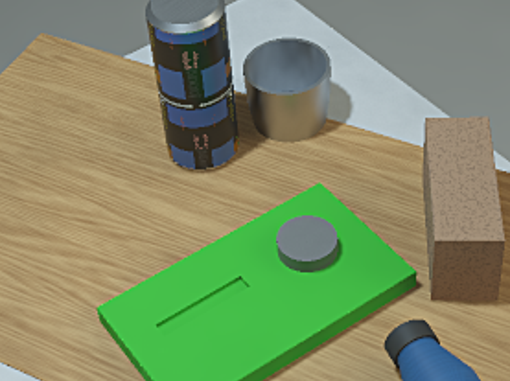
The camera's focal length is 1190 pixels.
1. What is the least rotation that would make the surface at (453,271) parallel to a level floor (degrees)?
90
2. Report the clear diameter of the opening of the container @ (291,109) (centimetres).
5.7
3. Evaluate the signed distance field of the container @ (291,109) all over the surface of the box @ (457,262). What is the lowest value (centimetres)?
8.3
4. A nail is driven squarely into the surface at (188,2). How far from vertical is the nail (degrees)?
0
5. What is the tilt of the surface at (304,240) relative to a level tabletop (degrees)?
0
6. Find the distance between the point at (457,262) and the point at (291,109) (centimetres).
17.7
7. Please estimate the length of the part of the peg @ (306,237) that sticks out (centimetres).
1.1
